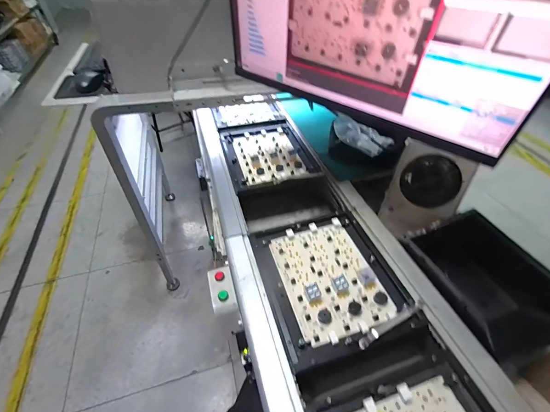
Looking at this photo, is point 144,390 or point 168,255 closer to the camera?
point 144,390

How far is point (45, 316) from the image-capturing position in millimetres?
1183

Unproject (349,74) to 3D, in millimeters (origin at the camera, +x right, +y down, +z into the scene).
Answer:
(125, -222, 457)

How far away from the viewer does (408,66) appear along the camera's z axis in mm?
392

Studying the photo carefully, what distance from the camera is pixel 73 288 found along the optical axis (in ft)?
4.194

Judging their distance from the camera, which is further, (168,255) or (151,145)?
(168,255)

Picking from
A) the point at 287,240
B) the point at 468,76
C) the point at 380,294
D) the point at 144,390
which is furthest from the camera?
the point at 144,390

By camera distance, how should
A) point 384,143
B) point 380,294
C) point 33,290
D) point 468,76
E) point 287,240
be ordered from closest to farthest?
point 468,76 < point 380,294 < point 287,240 < point 384,143 < point 33,290

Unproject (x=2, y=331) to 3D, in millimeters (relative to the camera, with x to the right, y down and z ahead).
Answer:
(-1139, 525, 1132)

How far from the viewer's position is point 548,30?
0.949ft

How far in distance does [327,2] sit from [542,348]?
0.650 m

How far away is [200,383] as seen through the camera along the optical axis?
1.000 metres

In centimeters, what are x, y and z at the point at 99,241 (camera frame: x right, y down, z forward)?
(-96.7, 19.4, 149.3)

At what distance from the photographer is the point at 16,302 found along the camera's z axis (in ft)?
4.007

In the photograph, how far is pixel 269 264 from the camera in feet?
1.682

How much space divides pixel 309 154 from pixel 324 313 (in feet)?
1.497

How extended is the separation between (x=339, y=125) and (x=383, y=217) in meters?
0.250

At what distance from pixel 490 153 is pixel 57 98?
0.958 metres

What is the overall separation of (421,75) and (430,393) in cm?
44.4

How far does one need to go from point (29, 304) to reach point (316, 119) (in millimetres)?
1478

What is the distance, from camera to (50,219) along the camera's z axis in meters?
1.584

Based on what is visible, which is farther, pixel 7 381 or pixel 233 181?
pixel 7 381

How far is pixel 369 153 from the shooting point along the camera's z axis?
65.3 cm
